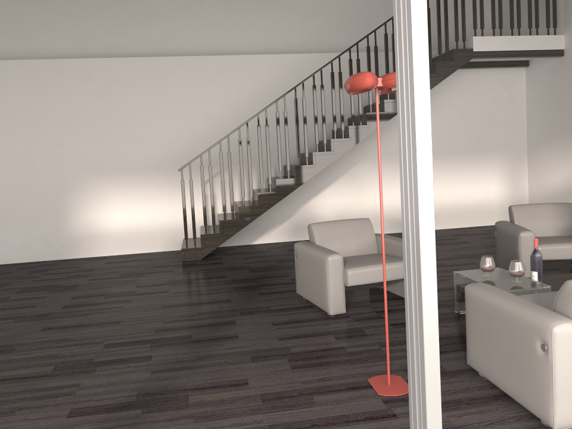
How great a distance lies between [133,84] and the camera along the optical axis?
26.2 ft

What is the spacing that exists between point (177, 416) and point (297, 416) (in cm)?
65

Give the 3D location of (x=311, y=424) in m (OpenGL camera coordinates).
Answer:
(0.13, -1.06, -2.73)

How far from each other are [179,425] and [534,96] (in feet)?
27.0

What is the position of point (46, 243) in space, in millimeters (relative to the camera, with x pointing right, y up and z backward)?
(-3608, -442, -8020)

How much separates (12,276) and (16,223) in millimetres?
1224

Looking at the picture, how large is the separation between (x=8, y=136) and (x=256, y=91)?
3.74m

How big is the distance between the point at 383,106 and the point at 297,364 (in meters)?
5.05

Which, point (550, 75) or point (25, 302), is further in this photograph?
point (550, 75)

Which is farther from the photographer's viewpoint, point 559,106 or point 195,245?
point 559,106

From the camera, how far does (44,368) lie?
3.69 metres

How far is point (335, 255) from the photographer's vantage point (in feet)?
14.4

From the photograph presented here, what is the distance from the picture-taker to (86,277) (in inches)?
261

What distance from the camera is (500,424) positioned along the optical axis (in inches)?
103

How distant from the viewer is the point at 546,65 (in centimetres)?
841

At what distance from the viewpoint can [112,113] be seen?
7.98 metres

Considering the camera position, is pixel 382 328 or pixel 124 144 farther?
pixel 124 144

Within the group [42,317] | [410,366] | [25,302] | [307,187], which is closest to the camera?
[410,366]

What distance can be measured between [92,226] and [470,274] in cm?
589

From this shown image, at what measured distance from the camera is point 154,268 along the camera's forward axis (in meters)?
6.99

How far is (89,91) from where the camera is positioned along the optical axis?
7895 mm

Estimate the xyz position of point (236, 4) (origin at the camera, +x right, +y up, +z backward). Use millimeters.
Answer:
(-857, 3660, -9064)

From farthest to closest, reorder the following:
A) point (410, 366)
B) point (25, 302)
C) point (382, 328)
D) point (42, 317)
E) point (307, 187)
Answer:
point (307, 187) → point (25, 302) → point (42, 317) → point (382, 328) → point (410, 366)
